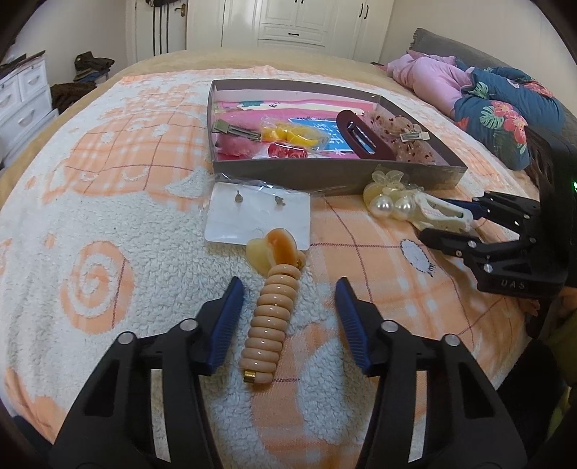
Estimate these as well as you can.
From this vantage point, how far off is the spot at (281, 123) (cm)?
~22cm.
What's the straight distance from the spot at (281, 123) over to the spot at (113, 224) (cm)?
~19cm.
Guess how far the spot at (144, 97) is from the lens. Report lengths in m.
~0.30m.
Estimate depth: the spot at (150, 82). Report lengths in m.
~0.38m.
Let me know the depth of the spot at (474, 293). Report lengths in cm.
~13cm.
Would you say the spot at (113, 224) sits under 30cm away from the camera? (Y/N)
Y.
